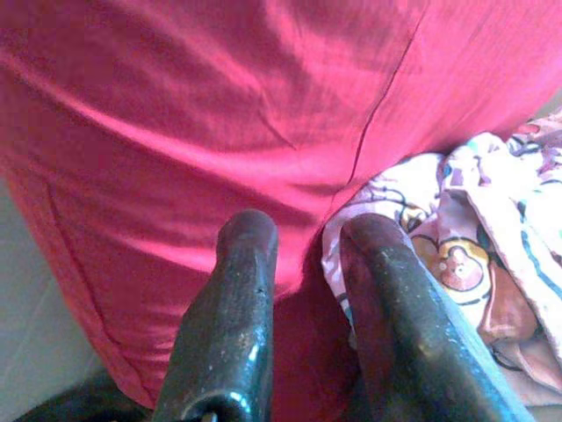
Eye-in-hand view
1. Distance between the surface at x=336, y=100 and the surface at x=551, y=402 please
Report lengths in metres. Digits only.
0.364
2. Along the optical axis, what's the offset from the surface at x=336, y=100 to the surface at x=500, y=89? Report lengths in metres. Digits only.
0.213
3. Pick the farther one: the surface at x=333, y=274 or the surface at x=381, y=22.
surface at x=333, y=274
